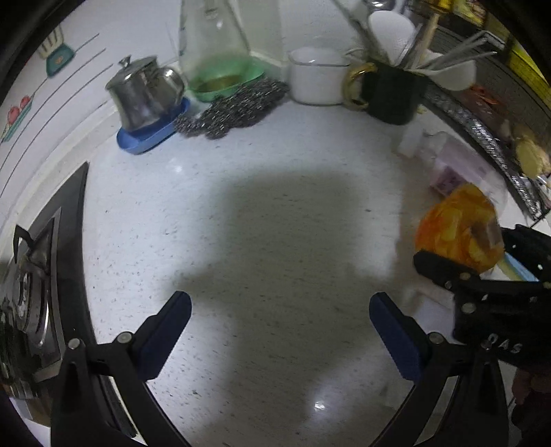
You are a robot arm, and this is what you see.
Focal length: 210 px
Question: Quick one: depth of the spot at pixel 229,184?
Answer: Estimated at 0.189 m.

Question: I'm wondering how far the spot at pixel 229,184 is from the spot at pixel 378,346.
Answer: roughly 0.184 m

Question: Work out how far the spot at pixel 115,287 is from the camera's viewpoint.
Answer: It's 0.151 m away.

Question: Range to the spot at pixel 378,346?
Answer: Maybe 0.123 m.

Question: Tell me the distance from the camera to the spot at pixel 402,225.
Answer: It's 0.161 m away.

Question: what is distance of the spot at pixel 180,159 to the camera
Answer: Approximately 0.210 m.

